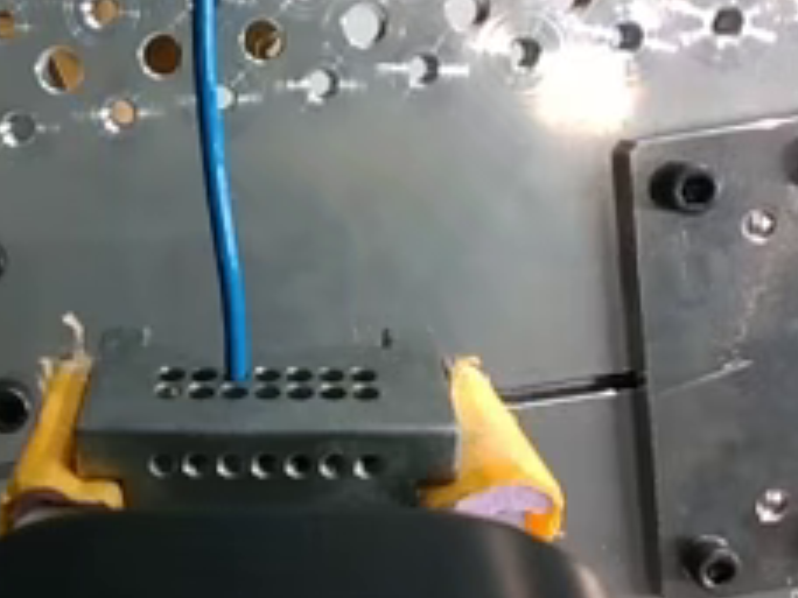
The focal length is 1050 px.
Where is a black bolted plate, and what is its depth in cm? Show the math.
Position in the image: (754, 347)
Opposite edges: (744, 120), (768, 588)
Span in pixels = √((768 − 744)² + (588 − 120)²) = 469 px
Physical span ≈ 10.1 cm
Distance = focal length × physical span / span in pixels = 1050 × 10.1 / 469 = 22.6 cm
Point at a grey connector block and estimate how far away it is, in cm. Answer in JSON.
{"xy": [267, 421], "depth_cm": 11.0}
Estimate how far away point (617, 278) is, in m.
0.217
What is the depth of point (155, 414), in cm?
11.1
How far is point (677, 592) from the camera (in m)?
0.228
